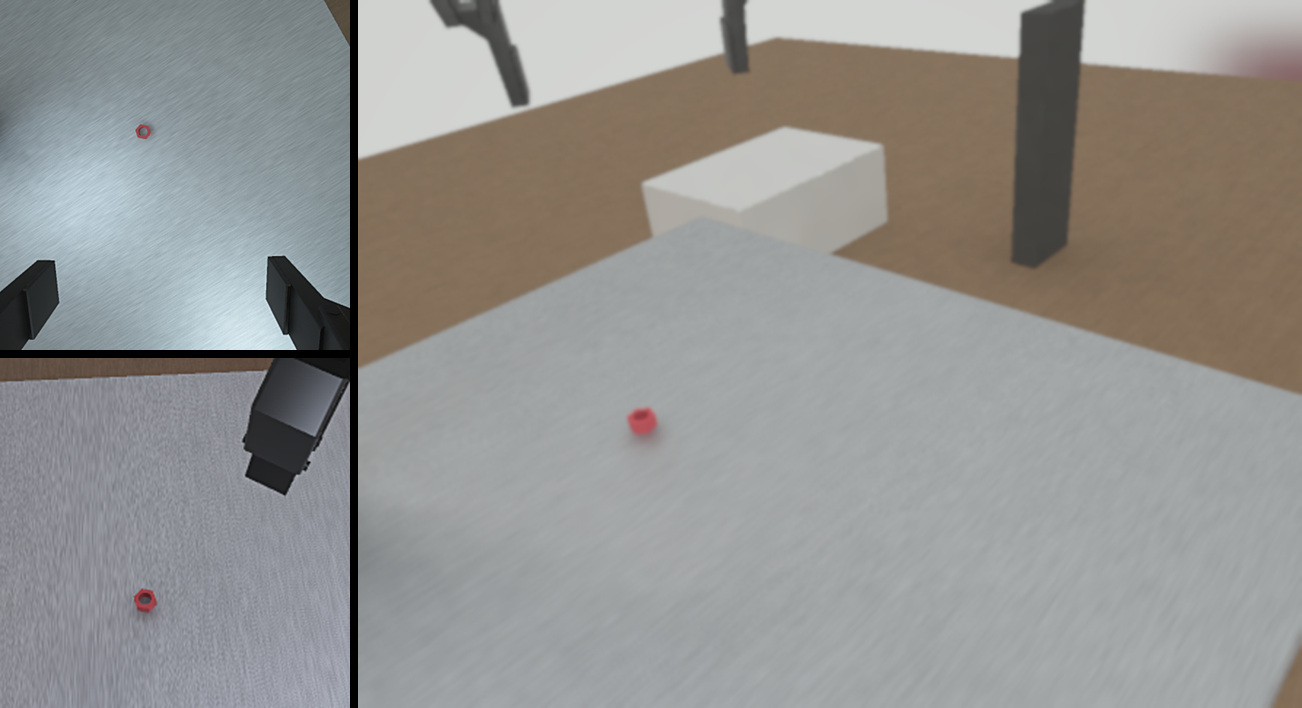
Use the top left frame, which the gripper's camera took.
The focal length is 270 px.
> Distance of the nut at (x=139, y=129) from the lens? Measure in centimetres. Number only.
38.3
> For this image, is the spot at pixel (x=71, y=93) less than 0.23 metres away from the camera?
No
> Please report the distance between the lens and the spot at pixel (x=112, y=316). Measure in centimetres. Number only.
42.2
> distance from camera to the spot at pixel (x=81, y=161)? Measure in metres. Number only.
0.398
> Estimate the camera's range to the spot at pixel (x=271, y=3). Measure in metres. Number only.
0.368
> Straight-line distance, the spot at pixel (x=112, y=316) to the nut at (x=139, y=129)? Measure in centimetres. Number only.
29.0
